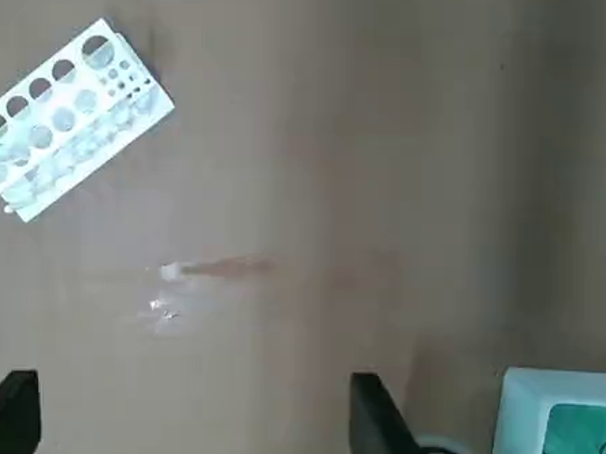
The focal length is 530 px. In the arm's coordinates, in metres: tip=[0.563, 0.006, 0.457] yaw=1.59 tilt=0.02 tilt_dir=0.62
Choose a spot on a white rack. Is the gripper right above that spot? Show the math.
White rack: pixel (47, 121)
Spot straight below the gripper: (221, 196)
Offset right in the picture ≈ -0.162 m
Offset up in the picture ≈ 0.084 m
Picture right, in the arm's axes = (cos(yaw), sin(yaw)) = (cos(1.59), sin(1.59)) = (-0.019, 1.000)
Picture up, in the arm's axes = (-sin(yaw), cos(yaw)) = (-1.000, -0.019)
Move = offset right · picture right + offset up · picture up = -0.162 · (-0.019, 1.000) + 0.084 · (-1.000, -0.019) = (-0.081, -0.164) m
New position = tip + move = (0.563, 0.006) + (-0.081, -0.164) = (0.482, -0.158) m
Length of the move = √((-0.081)² + (-0.164)²) = 0.183 m
Lined up (within 0.02 m)? 0.183 ≥ 0.02, so no
